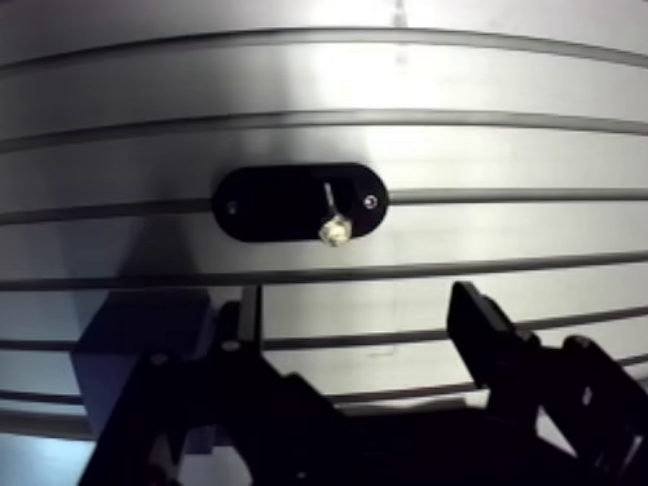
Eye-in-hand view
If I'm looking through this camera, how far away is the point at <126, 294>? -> ~31.2 centimetres.
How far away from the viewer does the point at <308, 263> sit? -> ~31.5 centimetres.
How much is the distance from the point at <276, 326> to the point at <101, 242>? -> ~12.9 centimetres.
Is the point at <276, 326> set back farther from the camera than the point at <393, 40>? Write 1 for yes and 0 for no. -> 1
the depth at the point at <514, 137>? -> ~30.0 centimetres.
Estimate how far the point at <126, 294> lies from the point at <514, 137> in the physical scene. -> ~27.5 centimetres.
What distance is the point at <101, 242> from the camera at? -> ~29.9 centimetres.
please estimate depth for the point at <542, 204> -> ~31.7 centimetres.
